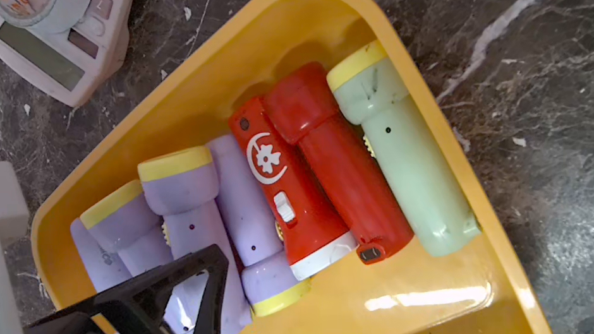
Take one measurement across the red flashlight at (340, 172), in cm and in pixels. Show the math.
True size ≈ 12.2 cm
Opposite edges: (287, 76), (386, 257)
Size in pixels = √((386 − 287)² + (257 − 76)²) = 206 px
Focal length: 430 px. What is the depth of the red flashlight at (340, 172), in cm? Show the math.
Depth = focal length × true size / size in pixels = 430 × 12.2 / 206 = 25.5 cm
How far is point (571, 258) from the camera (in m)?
0.249
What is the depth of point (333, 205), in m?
0.274
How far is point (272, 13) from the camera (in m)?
0.243
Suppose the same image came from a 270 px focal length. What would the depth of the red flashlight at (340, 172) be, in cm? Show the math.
Depth = focal length × true size / size in pixels = 270 × 12.2 / 206 = 16.0 cm
